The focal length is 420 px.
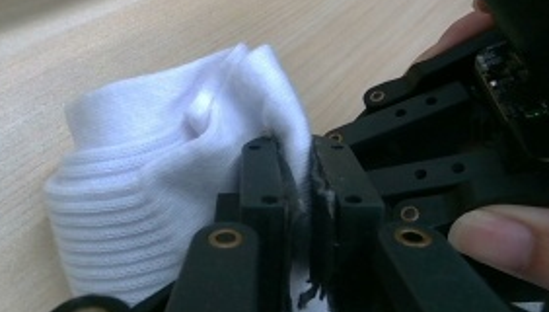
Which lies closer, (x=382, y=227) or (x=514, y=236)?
(x=382, y=227)

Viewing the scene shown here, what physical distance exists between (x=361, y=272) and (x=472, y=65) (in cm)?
9.1

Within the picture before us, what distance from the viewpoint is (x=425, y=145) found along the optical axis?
140 millimetres

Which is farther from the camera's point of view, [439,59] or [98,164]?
[439,59]

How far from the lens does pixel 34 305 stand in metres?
0.12

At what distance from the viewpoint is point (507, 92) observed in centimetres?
11.6

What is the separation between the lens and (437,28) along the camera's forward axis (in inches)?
12.29

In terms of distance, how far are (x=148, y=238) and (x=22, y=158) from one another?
0.225ft

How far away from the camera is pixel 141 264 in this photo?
0.303 ft

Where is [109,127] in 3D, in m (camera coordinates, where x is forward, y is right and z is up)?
(0.091, -0.036, 0.006)

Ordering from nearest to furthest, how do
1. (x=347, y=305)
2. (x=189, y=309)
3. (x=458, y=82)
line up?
(x=189, y=309) < (x=347, y=305) < (x=458, y=82)

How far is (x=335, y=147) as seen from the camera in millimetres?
102

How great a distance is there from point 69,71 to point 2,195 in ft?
0.16

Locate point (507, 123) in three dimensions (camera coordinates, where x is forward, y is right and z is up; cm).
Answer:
(11.2, 6.1, 0.9)

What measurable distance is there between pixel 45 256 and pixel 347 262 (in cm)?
9.9

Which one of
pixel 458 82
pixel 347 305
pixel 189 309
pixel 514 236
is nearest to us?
pixel 189 309

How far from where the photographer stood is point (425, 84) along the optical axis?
0.465 feet

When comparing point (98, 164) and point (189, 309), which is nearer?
point (189, 309)

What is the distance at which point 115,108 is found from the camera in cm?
9.2

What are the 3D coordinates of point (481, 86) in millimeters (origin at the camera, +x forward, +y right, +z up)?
(126, 61, 21)

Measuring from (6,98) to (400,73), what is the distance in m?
0.21

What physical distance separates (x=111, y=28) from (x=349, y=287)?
0.452ft

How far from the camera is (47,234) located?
0.425ft
